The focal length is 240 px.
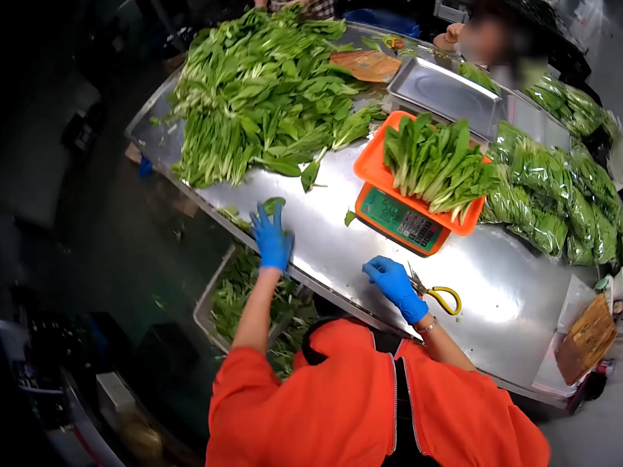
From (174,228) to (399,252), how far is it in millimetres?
1760

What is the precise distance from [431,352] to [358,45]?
1.12 meters

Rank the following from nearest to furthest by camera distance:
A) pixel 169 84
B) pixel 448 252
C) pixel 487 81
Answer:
1. pixel 448 252
2. pixel 487 81
3. pixel 169 84

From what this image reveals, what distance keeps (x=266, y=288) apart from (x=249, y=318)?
0.250 feet

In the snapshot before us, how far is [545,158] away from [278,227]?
2.429ft

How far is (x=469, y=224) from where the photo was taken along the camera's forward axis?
1.420 ft

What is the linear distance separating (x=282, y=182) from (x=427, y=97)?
1.615ft

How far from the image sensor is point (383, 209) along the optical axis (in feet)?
1.78

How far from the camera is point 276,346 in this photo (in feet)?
4.32

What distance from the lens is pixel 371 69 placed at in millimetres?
702

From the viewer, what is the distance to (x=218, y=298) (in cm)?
119.4

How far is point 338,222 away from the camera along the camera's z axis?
1.969ft

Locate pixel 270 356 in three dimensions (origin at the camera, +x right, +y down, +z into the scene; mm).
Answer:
(-283, 767, 1359)

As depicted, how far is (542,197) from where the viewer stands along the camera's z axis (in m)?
0.43

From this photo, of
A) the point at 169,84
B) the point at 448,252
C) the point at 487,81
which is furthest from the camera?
the point at 169,84

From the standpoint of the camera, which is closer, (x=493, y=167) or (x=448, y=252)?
(x=493, y=167)

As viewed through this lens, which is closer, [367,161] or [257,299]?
[257,299]

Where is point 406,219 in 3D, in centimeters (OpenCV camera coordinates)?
(21.5, -3.2, 51.3)

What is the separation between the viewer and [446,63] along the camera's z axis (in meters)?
0.71

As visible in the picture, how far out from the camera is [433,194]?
0.43 m

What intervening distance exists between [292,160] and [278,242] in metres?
0.24

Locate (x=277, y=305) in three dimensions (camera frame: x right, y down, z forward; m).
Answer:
(-0.166, 0.334, 1.079)

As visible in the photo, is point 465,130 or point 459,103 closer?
point 465,130
